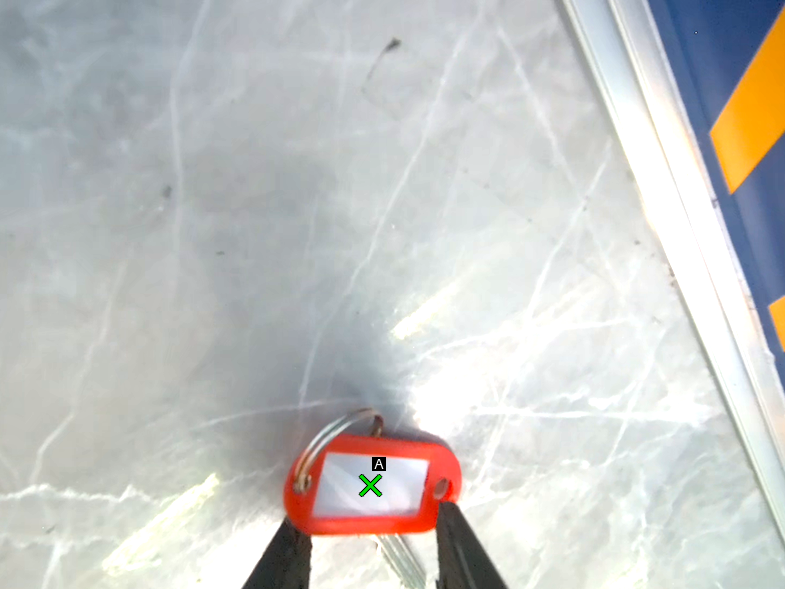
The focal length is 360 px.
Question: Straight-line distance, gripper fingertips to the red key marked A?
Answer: About 1.3 cm

